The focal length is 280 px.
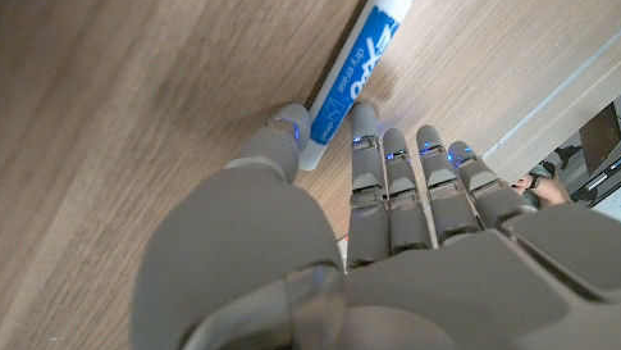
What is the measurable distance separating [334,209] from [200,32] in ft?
0.477

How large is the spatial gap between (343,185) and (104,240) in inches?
5.21

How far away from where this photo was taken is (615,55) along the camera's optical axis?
25.4cm

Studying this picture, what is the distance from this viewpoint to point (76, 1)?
0.078 meters

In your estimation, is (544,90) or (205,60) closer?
(205,60)

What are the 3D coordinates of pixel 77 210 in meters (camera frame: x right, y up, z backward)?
(-0.092, -0.013, -0.122)

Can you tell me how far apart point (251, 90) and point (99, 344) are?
0.197 metres

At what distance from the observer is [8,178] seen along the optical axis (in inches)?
4.03

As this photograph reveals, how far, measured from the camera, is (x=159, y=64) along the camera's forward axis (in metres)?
0.096

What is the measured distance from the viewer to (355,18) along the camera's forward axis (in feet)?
0.371

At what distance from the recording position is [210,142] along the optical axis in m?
0.126

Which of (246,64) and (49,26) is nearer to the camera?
(49,26)

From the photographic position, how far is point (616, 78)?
302mm

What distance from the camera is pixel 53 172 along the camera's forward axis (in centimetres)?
10.7

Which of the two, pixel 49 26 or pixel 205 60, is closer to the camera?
pixel 49 26

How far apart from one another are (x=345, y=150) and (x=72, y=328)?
184mm

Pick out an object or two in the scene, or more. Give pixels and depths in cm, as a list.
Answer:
- table (76, 75): 8.9 cm

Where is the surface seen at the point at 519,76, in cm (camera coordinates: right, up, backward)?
(15.8, 6.8, -20.1)
